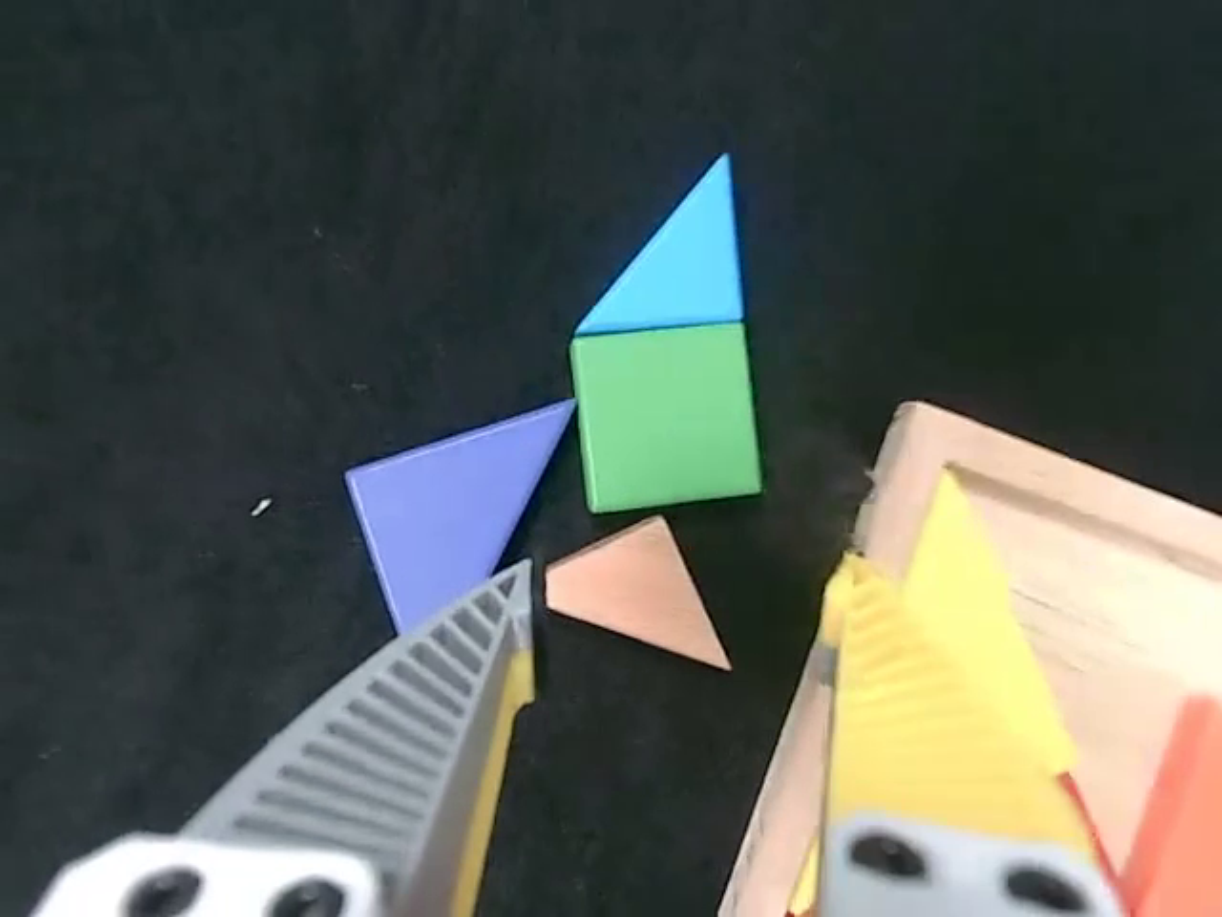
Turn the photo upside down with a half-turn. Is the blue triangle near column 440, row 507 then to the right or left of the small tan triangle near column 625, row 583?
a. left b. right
b.
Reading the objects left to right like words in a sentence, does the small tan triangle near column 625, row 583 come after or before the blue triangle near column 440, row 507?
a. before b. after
b.
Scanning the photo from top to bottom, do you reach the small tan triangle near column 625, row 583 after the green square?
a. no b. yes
b.
